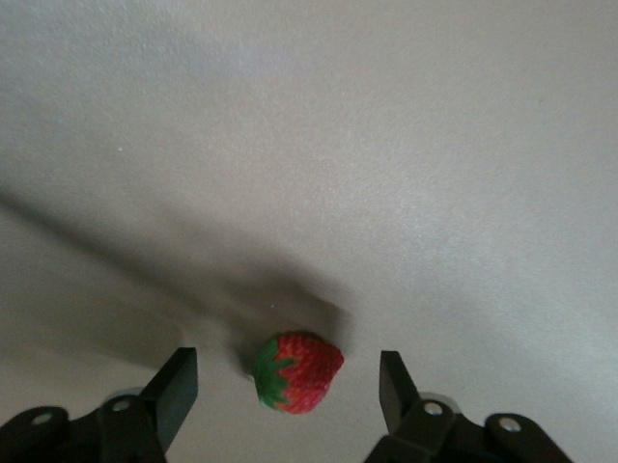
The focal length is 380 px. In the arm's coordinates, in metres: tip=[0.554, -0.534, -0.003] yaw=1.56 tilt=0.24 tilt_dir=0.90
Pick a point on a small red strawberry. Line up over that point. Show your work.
Small red strawberry: at (296, 366)
Going straight down, the gripper lands at: (288, 376)
Gap right in the image ≈ 0.003 m
Gap up in the image ≈ 0.009 m
Image right, in the arm's axes = (cos(yaw), sin(yaw)) = (cos(1.56), sin(1.56)) = (0.011, 1.000)
Image up, in the arm's axes = (-sin(yaw), cos(yaw)) = (-1.000, 0.011)
Move = gap right · image right + gap up · image up = 0.003 · (0.011, 1.000) + 0.009 · (-1.000, 0.011) = (-0.009, 0.003) m
New position = tip + move = (0.554, -0.534) + (-0.009, 0.003) = (0.545, -0.531) m
Distance to move = √((-0.009)² + 0.003²) = 0.009 m
Lined up before moving (within 0.02 m)? 0.009 < 0.02, so yes
